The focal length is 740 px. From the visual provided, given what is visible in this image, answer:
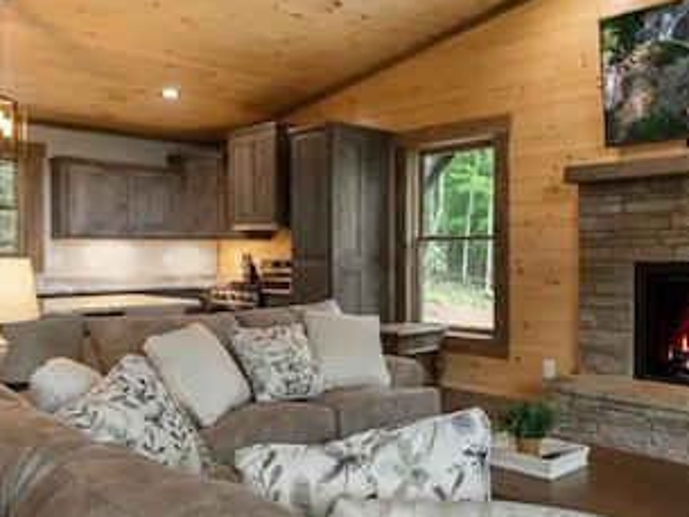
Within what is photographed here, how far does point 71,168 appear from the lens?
6.86 metres

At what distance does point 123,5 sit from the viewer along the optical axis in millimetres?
4731

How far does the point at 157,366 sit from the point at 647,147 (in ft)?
10.00

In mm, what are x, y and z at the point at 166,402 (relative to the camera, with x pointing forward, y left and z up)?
(2190, 508, -418)

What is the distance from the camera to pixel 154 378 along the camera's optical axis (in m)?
2.29

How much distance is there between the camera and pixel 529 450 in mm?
2476

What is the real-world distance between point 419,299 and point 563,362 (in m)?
1.43

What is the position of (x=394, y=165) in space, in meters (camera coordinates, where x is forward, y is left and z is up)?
(5.94, -0.41, 0.75)

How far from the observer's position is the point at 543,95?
16.0 ft

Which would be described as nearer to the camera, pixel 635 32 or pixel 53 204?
pixel 635 32

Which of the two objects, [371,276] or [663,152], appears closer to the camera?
[663,152]

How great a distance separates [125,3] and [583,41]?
9.49 feet

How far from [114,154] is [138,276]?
1.19 meters

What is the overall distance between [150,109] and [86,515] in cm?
612

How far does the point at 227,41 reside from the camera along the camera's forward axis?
5.37 m

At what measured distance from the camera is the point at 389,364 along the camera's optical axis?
4180 mm

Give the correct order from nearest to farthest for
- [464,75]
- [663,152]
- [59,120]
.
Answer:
[663,152], [464,75], [59,120]

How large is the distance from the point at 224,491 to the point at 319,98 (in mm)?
5844

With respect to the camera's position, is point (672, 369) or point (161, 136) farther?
point (161, 136)

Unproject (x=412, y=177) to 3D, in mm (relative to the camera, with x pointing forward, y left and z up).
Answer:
(5894, -556, 653)

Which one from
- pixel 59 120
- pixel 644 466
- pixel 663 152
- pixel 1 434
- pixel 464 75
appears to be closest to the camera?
pixel 1 434

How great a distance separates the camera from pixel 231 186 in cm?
677

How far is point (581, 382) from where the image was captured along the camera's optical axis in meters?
4.38
